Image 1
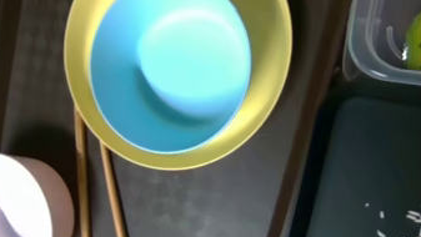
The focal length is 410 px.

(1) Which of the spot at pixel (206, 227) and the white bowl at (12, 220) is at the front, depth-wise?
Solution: The spot at pixel (206, 227)
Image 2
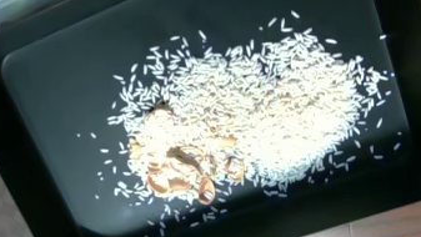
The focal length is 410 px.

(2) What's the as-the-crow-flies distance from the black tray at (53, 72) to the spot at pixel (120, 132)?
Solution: 0.062m
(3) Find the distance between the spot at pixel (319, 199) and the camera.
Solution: 0.288m
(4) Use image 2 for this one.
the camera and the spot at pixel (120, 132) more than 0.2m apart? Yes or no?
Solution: Yes
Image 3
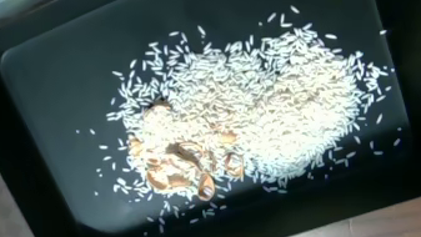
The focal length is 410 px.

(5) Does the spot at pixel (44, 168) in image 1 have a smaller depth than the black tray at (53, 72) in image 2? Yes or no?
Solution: No
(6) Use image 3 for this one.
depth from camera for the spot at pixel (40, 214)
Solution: 0.278m
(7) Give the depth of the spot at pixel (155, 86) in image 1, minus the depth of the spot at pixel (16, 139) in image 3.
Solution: 0.050m
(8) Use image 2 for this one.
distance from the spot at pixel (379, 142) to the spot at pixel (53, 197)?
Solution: 0.234m
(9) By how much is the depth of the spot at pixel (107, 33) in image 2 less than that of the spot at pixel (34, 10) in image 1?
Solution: 0.098m
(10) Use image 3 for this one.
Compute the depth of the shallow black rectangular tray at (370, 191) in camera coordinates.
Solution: 0.277m
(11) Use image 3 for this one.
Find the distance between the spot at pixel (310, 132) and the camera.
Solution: 0.279m
